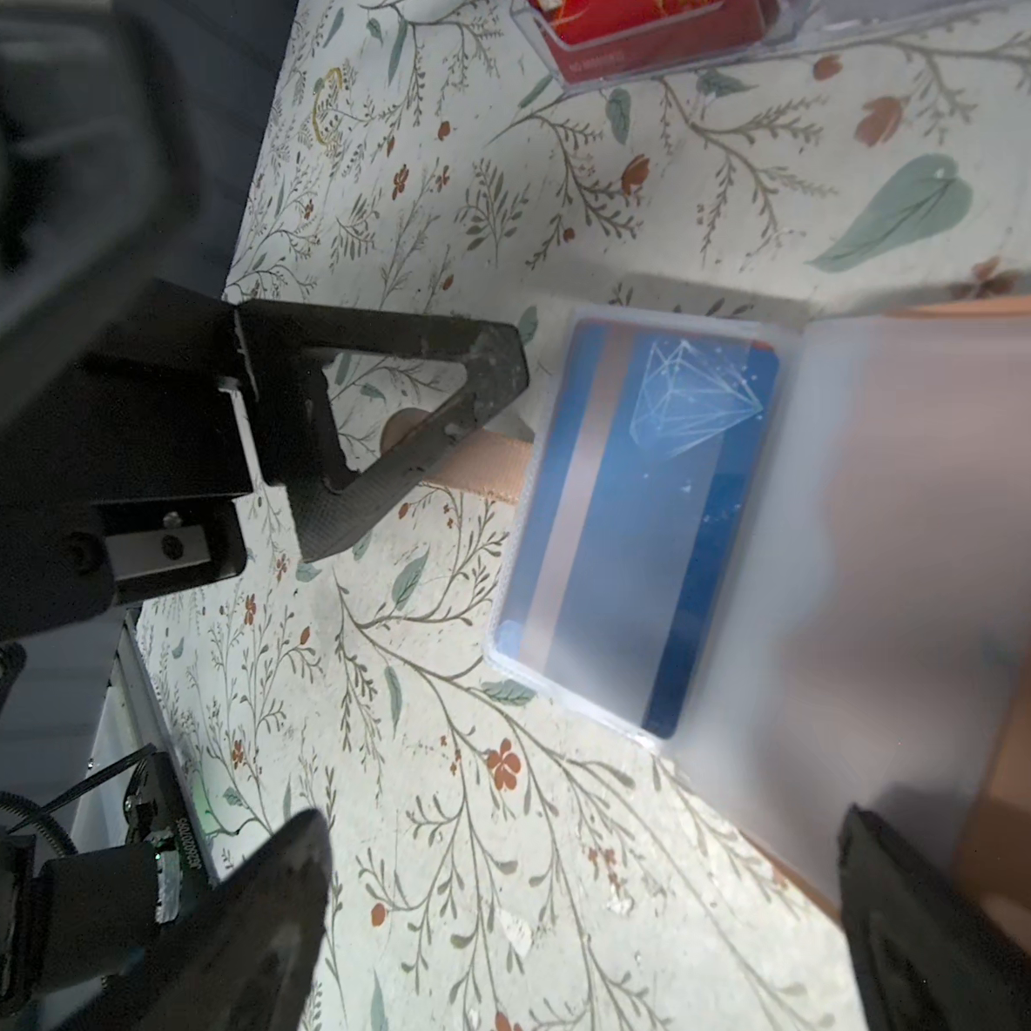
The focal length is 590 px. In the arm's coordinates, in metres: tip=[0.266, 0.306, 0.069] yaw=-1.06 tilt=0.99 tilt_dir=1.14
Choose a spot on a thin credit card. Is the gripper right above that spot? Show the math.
Thin credit card: at (660, 411)
Spot straight below the gripper: (698, 809)
Gap right in the image ≈ -0.004 m
Gap up in the image ≈ 0.083 m
Image right, in the arm's axes = (cos(yaw), sin(yaw)) = (cos(-1.06), sin(-1.06)) = (0.489, -0.872)
Image up, in the arm's axes = (-sin(yaw), cos(yaw)) = (0.872, 0.489)
Move = gap right * image right + gap up * image up = -0.004 * (0.489, -0.872) + 0.083 * (0.872, 0.489) = (0.070, 0.044) m
New position = tip + move = (0.266, 0.306) + (0.070, 0.044) = (0.336, 0.350) m
Distance to move = sqrt(0.070^2 + 0.044^2) = 0.083 m
Lined up (within 0.02 m)? 0.083 >= 0.02, so no
